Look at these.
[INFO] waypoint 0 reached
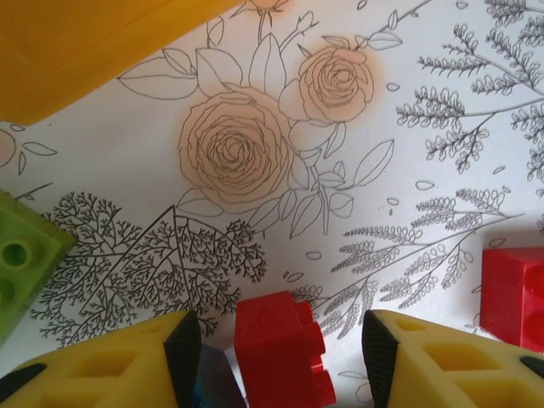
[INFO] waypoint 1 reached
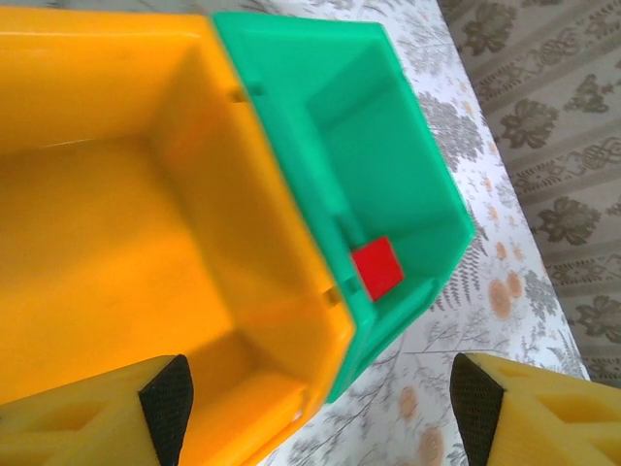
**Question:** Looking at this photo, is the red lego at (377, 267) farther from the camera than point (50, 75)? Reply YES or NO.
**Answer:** YES.

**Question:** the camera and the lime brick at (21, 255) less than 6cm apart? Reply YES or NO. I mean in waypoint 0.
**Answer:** NO.

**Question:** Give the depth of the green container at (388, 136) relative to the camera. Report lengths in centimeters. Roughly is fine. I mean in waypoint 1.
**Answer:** Approximately 23cm.

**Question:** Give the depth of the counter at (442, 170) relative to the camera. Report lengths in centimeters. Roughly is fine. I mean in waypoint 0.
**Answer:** Approximately 12cm.

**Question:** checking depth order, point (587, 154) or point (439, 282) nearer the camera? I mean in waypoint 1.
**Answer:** Point (439, 282).

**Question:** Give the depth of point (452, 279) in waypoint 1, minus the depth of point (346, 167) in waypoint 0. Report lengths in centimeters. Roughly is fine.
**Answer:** 22cm.

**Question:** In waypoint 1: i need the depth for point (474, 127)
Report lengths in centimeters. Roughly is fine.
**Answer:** Approximately 45cm.

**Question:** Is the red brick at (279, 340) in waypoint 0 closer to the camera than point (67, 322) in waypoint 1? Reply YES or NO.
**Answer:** YES.

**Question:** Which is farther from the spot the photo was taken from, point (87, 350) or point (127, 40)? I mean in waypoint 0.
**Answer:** Point (127, 40).

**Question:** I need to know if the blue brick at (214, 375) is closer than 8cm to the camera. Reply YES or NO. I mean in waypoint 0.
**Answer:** NO.

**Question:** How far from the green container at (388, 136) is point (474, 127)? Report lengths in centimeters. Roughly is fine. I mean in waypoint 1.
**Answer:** Approximately 27cm.

